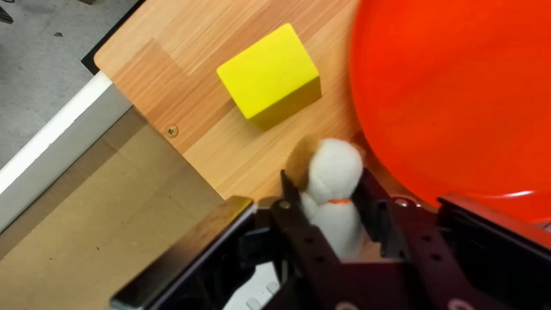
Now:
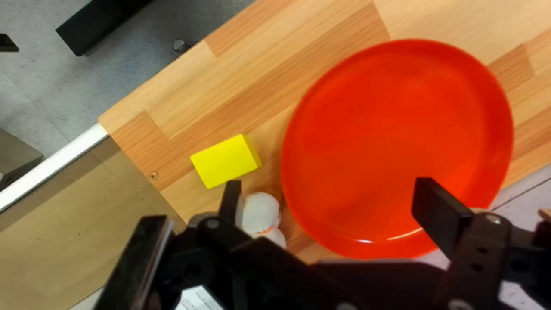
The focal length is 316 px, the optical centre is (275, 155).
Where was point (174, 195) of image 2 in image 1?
[203, 157]
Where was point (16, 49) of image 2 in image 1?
[9, 20]
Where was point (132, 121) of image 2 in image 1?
[137, 55]
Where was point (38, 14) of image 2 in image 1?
[63, 48]
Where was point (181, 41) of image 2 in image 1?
hidden
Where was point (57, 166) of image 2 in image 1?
[52, 139]
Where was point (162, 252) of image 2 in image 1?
on the gripper
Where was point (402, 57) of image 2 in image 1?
out of view
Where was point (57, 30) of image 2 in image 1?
[81, 59]
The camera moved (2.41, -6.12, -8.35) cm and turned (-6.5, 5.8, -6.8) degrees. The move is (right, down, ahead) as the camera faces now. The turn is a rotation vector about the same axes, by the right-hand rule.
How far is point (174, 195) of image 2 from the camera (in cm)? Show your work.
Same point in image 1: (203, 157)
Lens distortion: small
With the camera's turn undone = (203, 157) rotated by (6.5, -5.8, 6.8) degrees = (170, 110)
Shift in y = 110 - 195 = -85 px
Pixels from centre = 110 - 155 = -45 px
Depth = (focal length · move down - pixels from centre · move ahead) / shift = (316 · (-6.12) - (-45) · (-8.35)) / (-85) = (-1933.92 - 375.75) / (-85) = -2309.67 / (-85) = 27.2 cm
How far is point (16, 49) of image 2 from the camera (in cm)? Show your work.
Same point in image 1: (9, 20)
Lens distortion: small
With the camera's turn undone = (9, 20) rotated by (6.5, -5.8, 6.8) degrees = (-48, -80)
Shift in y = -80 - 49 = -129 px
Pixels from centre = -80 - 155 = -235 px
Depth = (focal length · move down - pixels from centre · move ahead) / shift = (316 · (-6.12) - (-235) · (-8.35)) / (-129) = (-1933.92 - 1962.25) / (-129) = -3896.17 / (-129) = 30.2 cm
